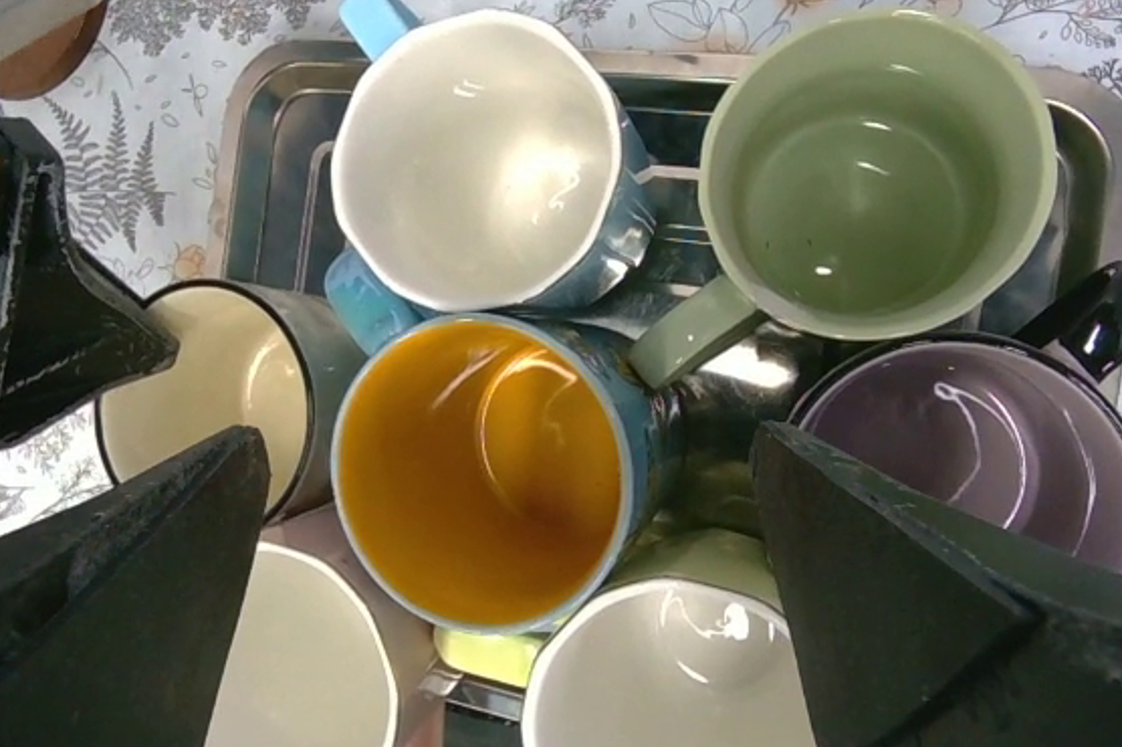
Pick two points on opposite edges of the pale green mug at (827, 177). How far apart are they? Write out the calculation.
Real size ≈ 8.4 cm
Endpoints: (798, 32), (860, 339)
Size in pixels = √((860 − 798)² + (339 − 32)²) = 313 px
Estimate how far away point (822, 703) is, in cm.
11.8
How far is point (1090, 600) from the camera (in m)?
0.073
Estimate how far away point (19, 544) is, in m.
0.092
